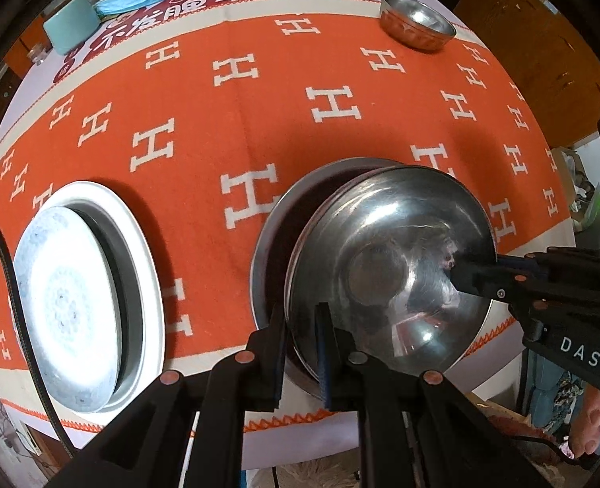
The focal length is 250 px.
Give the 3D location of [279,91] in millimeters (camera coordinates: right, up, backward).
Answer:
(-19, 144, -199)

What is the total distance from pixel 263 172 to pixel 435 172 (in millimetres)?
126

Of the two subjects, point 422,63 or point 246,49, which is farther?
point 422,63

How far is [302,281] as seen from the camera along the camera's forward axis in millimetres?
116

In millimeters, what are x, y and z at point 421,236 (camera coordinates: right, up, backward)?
(71, 5, -131)

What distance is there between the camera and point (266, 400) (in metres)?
0.064

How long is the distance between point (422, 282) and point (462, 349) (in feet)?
0.170

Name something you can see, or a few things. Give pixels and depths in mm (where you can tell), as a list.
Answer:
- teal container (71,25)
- larger steel bowl (275,217): 128 mm
- small steel bowl (416,20)

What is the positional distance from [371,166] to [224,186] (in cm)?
11.0

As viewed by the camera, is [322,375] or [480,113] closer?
[322,375]

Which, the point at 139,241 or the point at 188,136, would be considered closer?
the point at 139,241

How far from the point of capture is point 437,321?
129mm

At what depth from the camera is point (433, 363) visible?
0.385 ft

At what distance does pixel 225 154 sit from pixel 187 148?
37 millimetres

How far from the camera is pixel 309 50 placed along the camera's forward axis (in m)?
0.213

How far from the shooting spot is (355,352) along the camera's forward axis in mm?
79

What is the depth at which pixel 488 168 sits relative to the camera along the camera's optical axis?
8.35 inches

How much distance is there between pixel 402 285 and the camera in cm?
13.9
